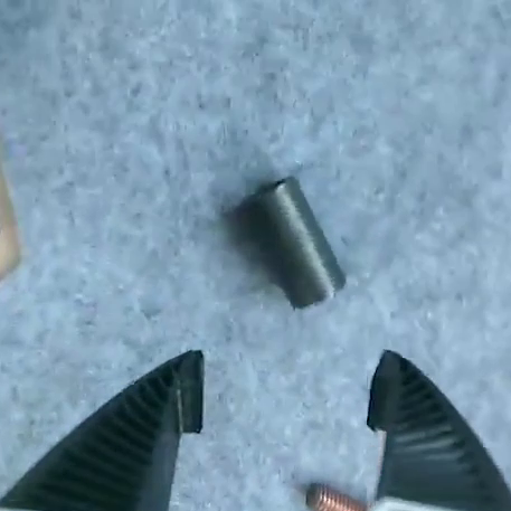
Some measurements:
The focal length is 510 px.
Measure longest side of the dark sleeve. (Unit: meters) Digits only. -> 0.037
please estimate depth for the dark sleeve
(Unit: meters) Digits only. -> 0.146
